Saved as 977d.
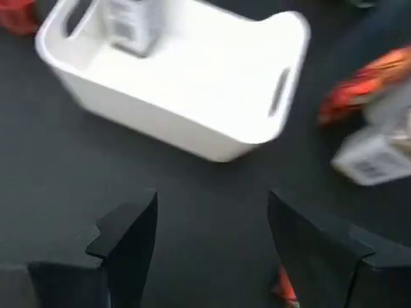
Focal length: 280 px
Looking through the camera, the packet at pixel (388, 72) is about 24.9 centimeters away.
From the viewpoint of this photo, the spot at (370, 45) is 38.0 centimeters away.
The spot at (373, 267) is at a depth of 5.6 centimeters.
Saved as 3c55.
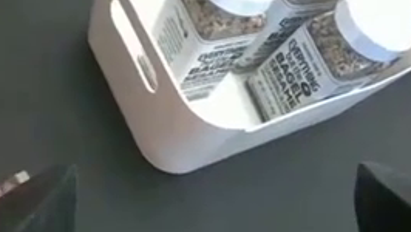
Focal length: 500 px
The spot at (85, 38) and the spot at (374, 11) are 17.9 centimeters apart.
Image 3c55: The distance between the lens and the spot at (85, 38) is 32.8 centimeters.
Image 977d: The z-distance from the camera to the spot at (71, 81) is 21.4 centimeters.
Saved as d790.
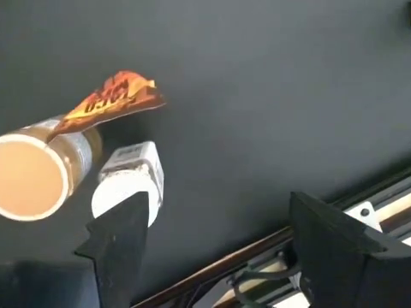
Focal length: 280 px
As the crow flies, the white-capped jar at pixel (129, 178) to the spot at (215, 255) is 17.9 centimeters.
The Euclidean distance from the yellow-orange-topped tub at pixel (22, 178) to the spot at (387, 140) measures 33.7 centimeters.
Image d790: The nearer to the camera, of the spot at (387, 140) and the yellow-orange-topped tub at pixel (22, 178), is the yellow-orange-topped tub at pixel (22, 178).
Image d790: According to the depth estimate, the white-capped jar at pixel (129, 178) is 18.0 centimeters from the camera.
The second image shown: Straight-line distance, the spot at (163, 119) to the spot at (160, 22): 6.2 centimeters.
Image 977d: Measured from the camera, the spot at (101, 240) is 6.4 centimeters away.
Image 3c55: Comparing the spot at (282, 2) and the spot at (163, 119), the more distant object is the spot at (282, 2).
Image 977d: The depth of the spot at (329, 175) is 31.0 centimeters.
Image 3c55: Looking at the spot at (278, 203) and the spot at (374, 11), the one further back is the spot at (278, 203).
